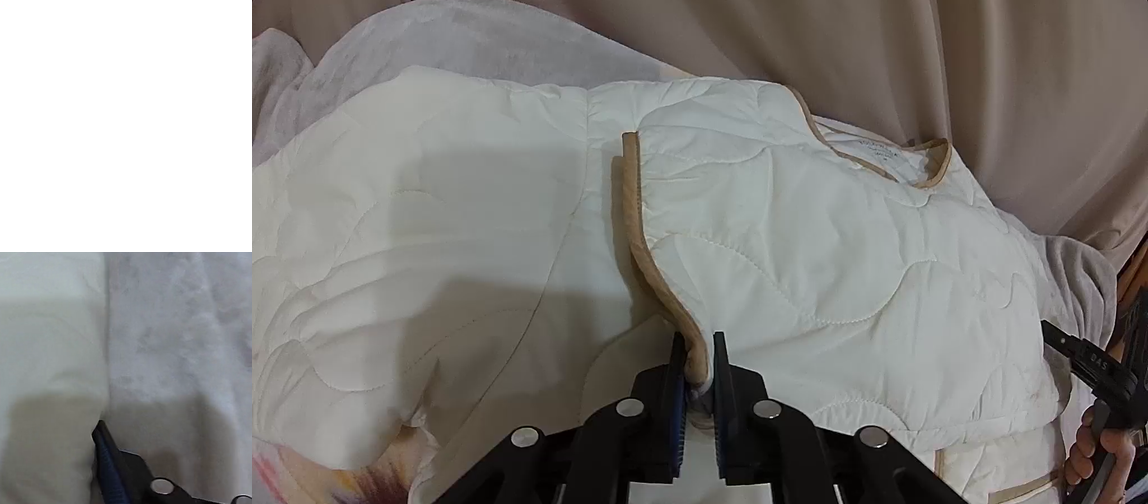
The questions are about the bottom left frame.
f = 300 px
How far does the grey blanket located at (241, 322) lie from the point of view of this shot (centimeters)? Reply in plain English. Along the camera's viewing axis, the grey blanket located at (241, 322) is 15.9 centimeters out.
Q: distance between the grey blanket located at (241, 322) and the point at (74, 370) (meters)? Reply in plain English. The point at (74, 370) lies at a distance from the grey blanket located at (241, 322) of about 0.098 meters.
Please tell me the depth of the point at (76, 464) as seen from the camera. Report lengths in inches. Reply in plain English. The range from the camera to the point at (76, 464) is 4.5 inches.
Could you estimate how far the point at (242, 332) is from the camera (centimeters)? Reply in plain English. The point at (242, 332) has a depth from the camera of 15.7 centimeters.
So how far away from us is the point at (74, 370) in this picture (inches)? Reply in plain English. The camera sees the point at (74, 370) at a depth of 5.1 inches.
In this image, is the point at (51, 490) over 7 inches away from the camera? No
